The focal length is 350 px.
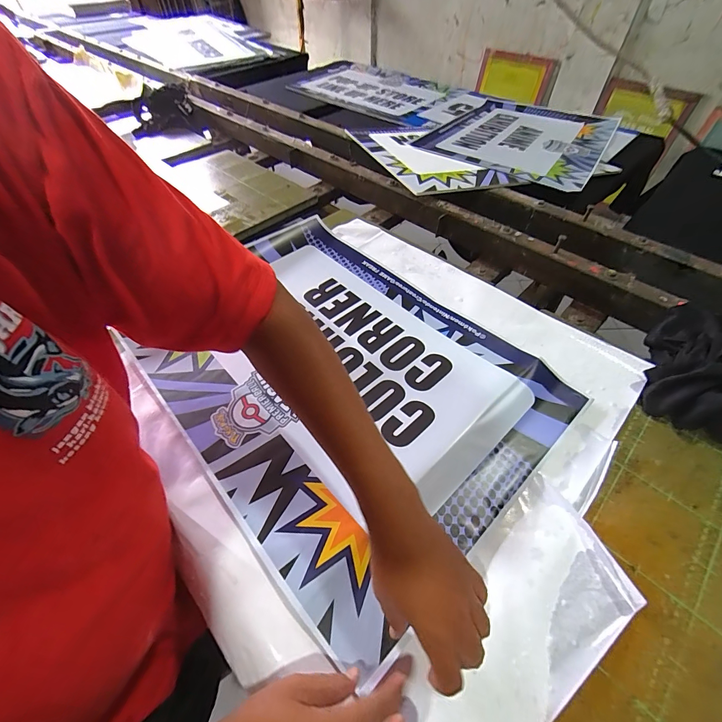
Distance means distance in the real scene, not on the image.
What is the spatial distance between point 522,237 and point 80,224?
65.8 centimetres

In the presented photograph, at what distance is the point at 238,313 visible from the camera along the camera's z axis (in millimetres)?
298

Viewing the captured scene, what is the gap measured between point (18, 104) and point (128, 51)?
6.670 feet

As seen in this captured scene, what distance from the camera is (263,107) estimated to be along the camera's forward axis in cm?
112.4

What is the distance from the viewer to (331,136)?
99.3 centimetres

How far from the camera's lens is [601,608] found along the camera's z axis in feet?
1.098

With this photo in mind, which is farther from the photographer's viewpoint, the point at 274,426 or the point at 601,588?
the point at 274,426

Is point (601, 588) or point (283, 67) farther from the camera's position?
point (283, 67)

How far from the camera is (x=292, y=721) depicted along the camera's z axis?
241 millimetres

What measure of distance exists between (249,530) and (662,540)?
439 mm

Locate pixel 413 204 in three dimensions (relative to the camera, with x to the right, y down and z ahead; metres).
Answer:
(0.114, -0.341, 0.762)

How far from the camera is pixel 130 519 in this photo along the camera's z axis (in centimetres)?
29.0

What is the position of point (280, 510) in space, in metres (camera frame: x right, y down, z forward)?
(-0.089, 0.167, 0.389)

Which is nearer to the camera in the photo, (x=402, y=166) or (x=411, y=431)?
(x=411, y=431)

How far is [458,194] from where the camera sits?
0.734 metres

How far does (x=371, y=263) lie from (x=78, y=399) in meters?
0.520

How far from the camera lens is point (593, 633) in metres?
0.322

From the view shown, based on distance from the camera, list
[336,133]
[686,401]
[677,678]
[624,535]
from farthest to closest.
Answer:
[336,133], [686,401], [624,535], [677,678]

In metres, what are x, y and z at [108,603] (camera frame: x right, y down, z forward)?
(-0.194, 0.187, 0.269)

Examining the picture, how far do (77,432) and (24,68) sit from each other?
203mm

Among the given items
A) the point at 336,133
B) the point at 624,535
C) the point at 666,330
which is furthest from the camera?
the point at 336,133

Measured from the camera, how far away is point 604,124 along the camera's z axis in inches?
40.72

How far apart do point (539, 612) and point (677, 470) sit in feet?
0.810
